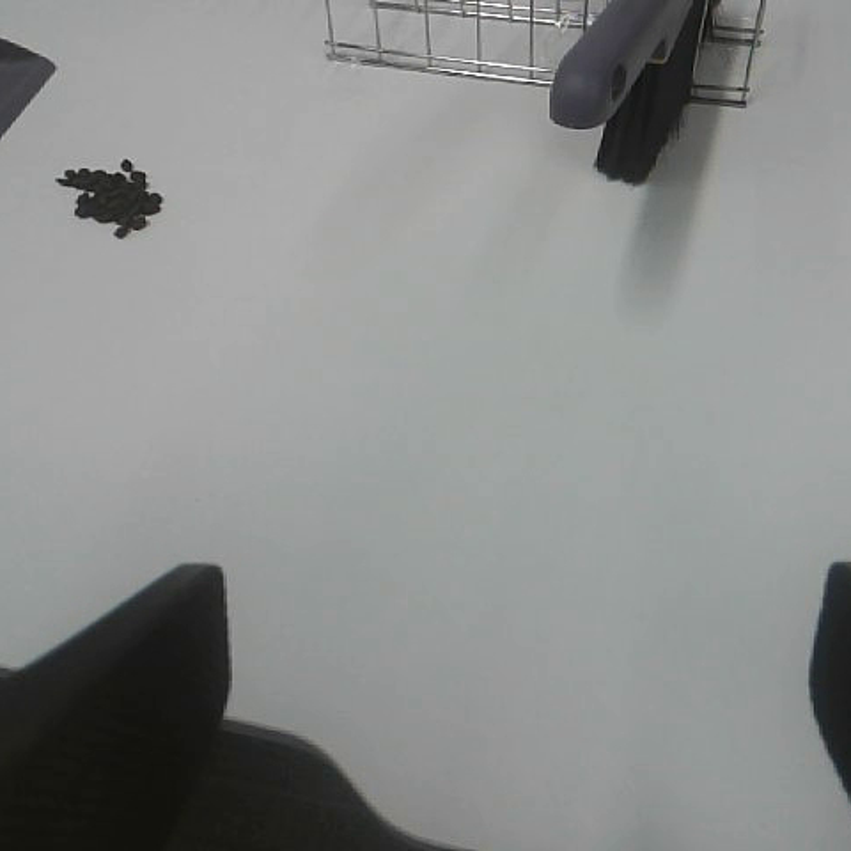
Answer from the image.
tool tip to the brush handle along axis: 31.4 cm
the brush handle alignment move from the gripper's centerline: 5.3 cm to the right and 8.0 cm up
